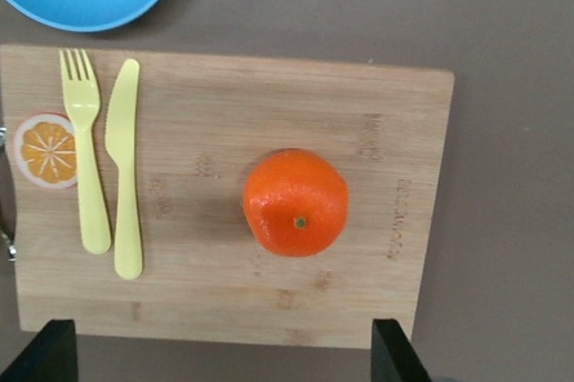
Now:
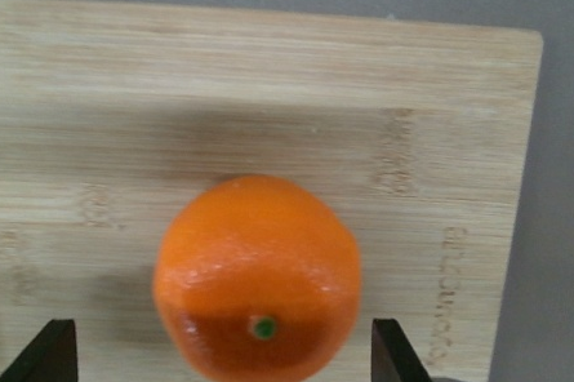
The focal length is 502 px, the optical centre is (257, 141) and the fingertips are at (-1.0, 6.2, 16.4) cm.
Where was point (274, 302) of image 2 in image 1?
[305, 211]
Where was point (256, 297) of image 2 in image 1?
[297, 208]
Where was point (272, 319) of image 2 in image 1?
[305, 219]
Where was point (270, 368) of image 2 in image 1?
[303, 243]
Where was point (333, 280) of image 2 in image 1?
[334, 202]
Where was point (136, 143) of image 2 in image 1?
[228, 131]
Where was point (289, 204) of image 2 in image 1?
[313, 164]
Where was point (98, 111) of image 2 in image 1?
[208, 113]
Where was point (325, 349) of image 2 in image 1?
[330, 235]
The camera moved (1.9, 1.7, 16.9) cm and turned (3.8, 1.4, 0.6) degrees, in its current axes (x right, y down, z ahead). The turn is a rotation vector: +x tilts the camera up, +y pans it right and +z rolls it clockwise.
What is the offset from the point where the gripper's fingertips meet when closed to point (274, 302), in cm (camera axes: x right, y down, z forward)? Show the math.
In image 1: (305, 211)
Lens distortion: small
Corrected for the turn = (305, 211) rotated by (-3.8, -1.4, -0.6) degrees = (294, 245)
Disparity in y = 245 - 302 = -57 px
Pixels from centre = 245 - 141 = 104 px
Depth = (focal length × move down - pixels from centre × move ahead) / disparity = (502 × 1.7 - 104 × 16.9) / (-57) = (853.4 - 1757.6) / (-57) = -904.2 / (-57) = 15.9 cm
Right of the camera = (x - centre x) × depth / focal length = (274 - 257) × 15.9 / 502 = 0.5 cm
Down from the camera = (y - centre y) × depth / focal length = (302 - 141) × 15.9 / 502 = 5.1 cm
Offset = (right, down, depth) - fingertips = (0.5, 5.1, 15.9) - (-1.0, 6.2, 16.4) = (1.5, -1.1, -0.5) cm
Is that point where the fingertips would close? maybe
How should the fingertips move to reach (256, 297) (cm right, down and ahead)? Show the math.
In image 1: (297, 208)
Lens distortion: small
Corrected for the turn = (297, 208) rotated by (-3.8, -1.4, -0.6) degrees = (286, 242)
Disparity in y = 242 - 297 = -55 px
Pixels from centre = 242 - 141 = 101 px
Depth = (focal length × move down - pixels from centre × move ahead) / disparity = (502 × 1.7 - 101 × 16.9) / (-55) = (853.4 - 1706.9) / (-55) = -853.5 / (-55) = 15.5 cm
Right of the camera = (x - centre x) × depth / focal length = (256 - 257) × 15.5 / 502 = 0.0 cm
Down from the camera = (y - centre y) × depth / focal length = (297 - 141) × 15.5 / 502 = 4.8 cm
Offset = (right, down, depth) - fingertips = (0.0, 4.8, 15.5) - (-1.0, 6.2, 16.4) = (1.0, -1.4, -0.9) cm
Is that point where the fingertips would close? maybe
